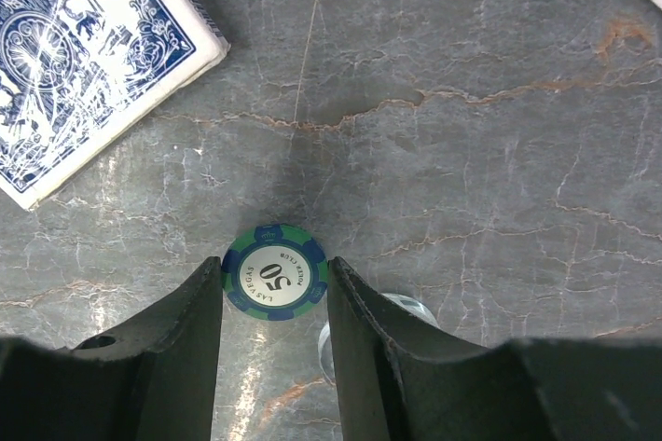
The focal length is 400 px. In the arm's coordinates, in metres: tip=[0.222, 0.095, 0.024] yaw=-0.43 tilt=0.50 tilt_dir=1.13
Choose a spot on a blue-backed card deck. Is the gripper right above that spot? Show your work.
Blue-backed card deck: pixel (34, 72)
Spot straight below the gripper: (276, 263)
Gap right in the image ~ -0.073 m
Gap up in the image ~ 0.068 m
Image right, in the arm's axes = (cos(yaw), sin(yaw)) = (cos(-0.43), sin(-0.43)) = (0.909, -0.417)
Image up, in the arm's axes = (-sin(yaw), cos(yaw)) = (0.417, 0.909)
Move = gap right * image right + gap up * image up = -0.073 * (0.909, -0.417) + 0.068 * (0.417, 0.909) = (-0.038, 0.092) m
Goal = tip + move = (0.222, 0.095) + (-0.038, 0.092) = (0.184, 0.187) m
Distance to move = sqrt((-0.038)**2 + 0.092**2) = 0.100 m
Lined up (within 0.02 m)? 0.100 >= 0.02, so no
